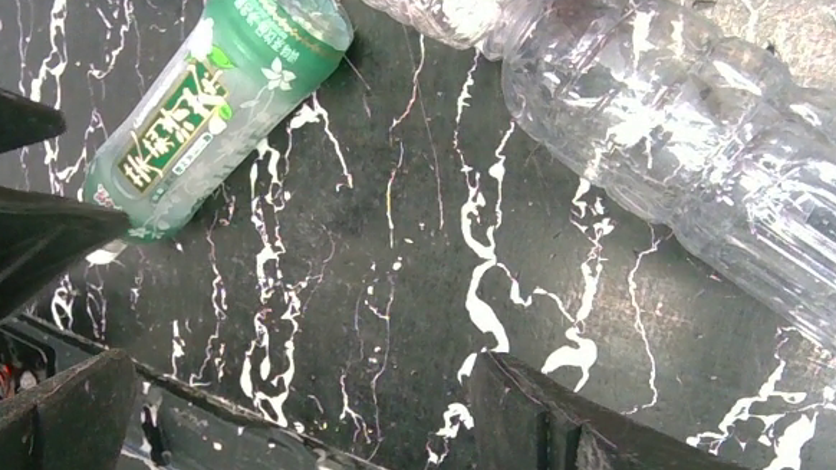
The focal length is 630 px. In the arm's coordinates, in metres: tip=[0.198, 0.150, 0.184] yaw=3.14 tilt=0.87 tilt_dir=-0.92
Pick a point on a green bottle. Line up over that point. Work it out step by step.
Green bottle: at (263, 49)
Spot straight below the gripper: (528, 262)
Offset right in the image ~ -0.103 m
Offset up in the image ~ 0.093 m
Image right, in the arm's axes = (cos(yaw), sin(yaw)) = (cos(3.14), sin(3.14)) = (-1.000, 0.002)
Image up, in the arm's axes = (-sin(yaw), cos(yaw)) = (-0.002, -1.000)
Move = offset right * image right + offset up * image up = -0.103 * (-1.000, 0.002) + 0.093 * (-0.002, -1.000) = (0.103, -0.093) m
New position = tip + move = (0.198, 0.150) + (0.103, -0.093) = (0.301, 0.057) m
Length of the move = sqrt(0.103**2 + (-0.093)**2) = 0.139 m
Lined up to begin with (within 0.02 m)? 0.139 >= 0.02, so no
